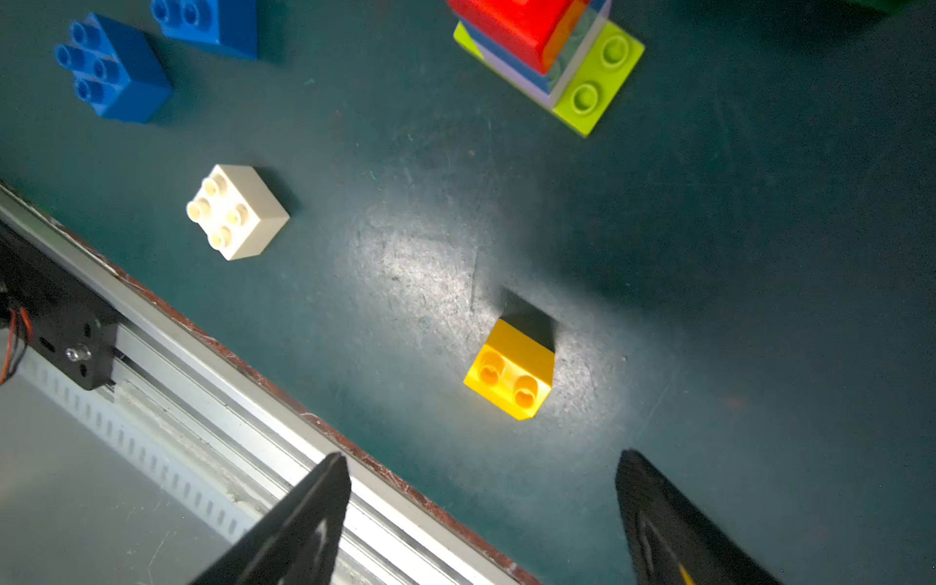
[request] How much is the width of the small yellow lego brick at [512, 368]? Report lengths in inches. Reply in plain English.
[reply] For the small yellow lego brick at [512, 368], the width is 1.2 inches.
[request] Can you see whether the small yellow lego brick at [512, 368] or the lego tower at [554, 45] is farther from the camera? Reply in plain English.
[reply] Of the small yellow lego brick at [512, 368] and the lego tower at [554, 45], the one farther from the camera is the small yellow lego brick.
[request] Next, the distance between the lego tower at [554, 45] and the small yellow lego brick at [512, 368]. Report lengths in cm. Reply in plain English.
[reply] The actual distance between the lego tower at [554, 45] and the small yellow lego brick at [512, 368] is close to 10.2 centimeters.
